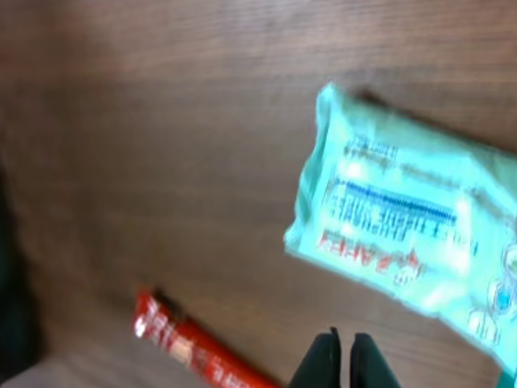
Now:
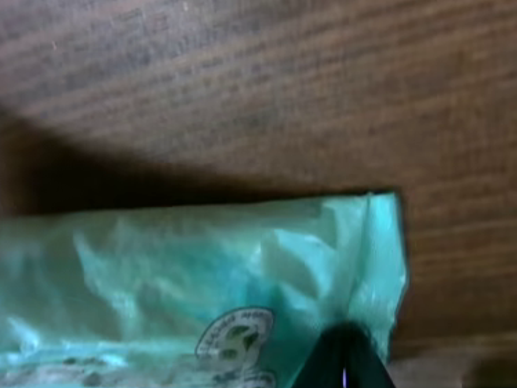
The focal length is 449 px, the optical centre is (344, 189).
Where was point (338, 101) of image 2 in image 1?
out of view
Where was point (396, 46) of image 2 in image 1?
out of view
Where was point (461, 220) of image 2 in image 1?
out of view
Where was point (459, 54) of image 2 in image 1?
out of view
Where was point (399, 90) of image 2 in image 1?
out of view
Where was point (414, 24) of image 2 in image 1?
out of view
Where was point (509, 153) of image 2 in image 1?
out of view
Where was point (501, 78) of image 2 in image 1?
out of view
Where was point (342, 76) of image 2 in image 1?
out of view
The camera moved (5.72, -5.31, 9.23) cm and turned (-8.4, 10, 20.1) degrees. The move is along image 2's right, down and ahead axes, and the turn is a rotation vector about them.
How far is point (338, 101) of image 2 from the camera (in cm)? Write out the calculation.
Same point in image 1: out of view, so can't triangulate
Estimated depth ≈ 7.1 cm
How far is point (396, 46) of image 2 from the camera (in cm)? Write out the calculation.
Same point in image 1: out of view, so can't triangulate
Estimated depth ≈ 6.6 cm
